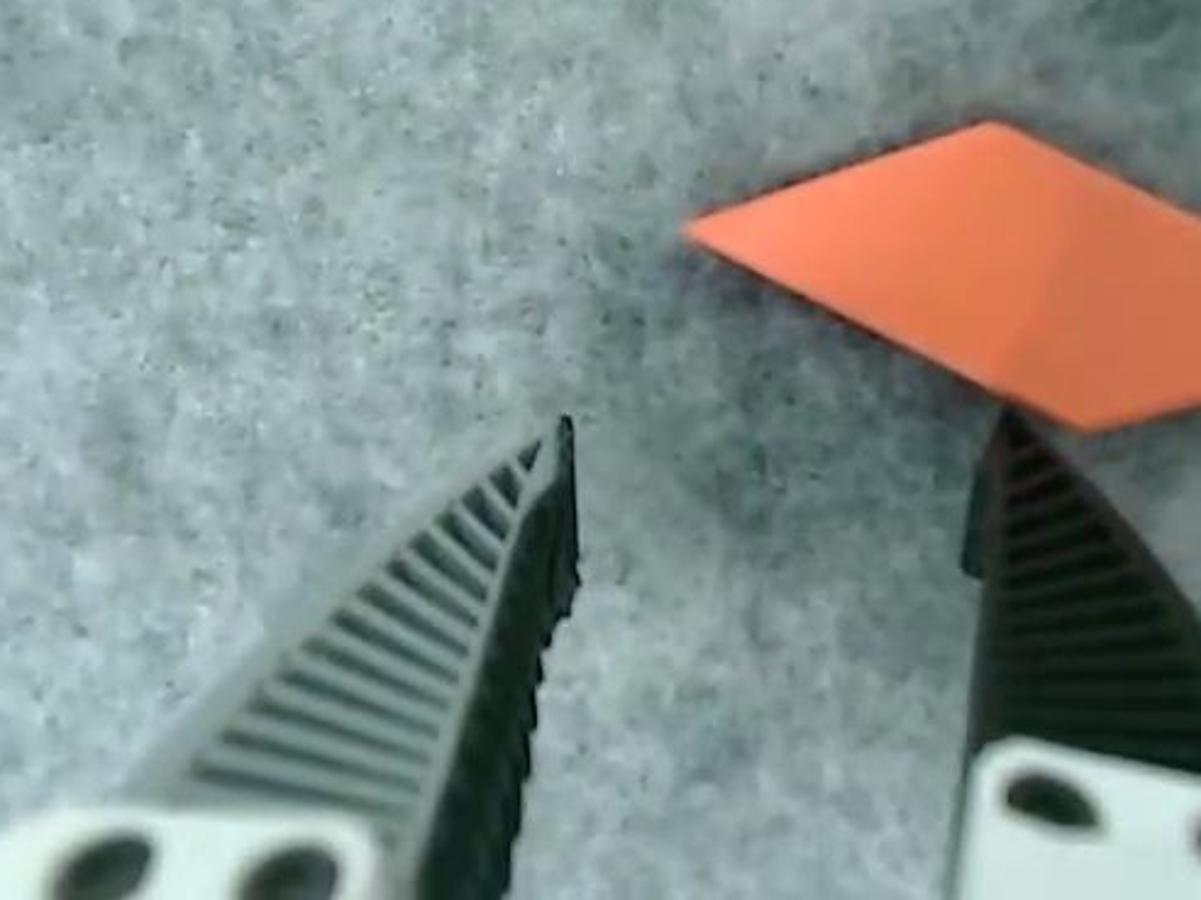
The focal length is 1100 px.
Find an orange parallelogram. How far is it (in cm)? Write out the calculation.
Pixel: (1070, 291)
Edge pixels: (1001, 394), (1107, 174)
Size in the image = √((1107 - 1001)² + (394 - 174)²) = 244 px
Real size ≈ 2.5 cm
Distance from the camera = focal length × real size / size in the image = 1100 × 2.5 / 244 = 11.3 cm
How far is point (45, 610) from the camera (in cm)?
14.3
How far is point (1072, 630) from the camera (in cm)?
9.2
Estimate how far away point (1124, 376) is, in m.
0.117
